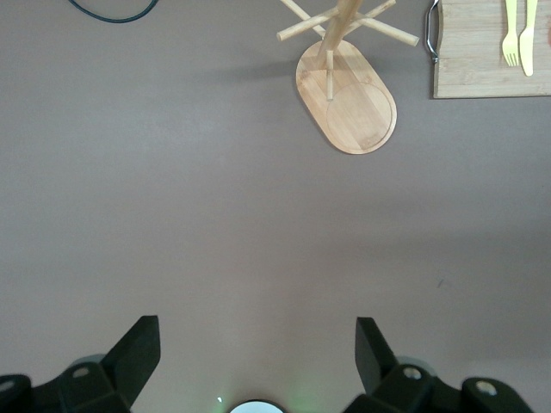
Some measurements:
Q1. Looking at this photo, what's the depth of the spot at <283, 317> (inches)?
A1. 26.8in

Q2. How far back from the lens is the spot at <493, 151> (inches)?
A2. 24.6in

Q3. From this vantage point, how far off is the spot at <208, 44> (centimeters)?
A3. 59.7cm

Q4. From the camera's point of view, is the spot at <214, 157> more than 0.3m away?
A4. yes

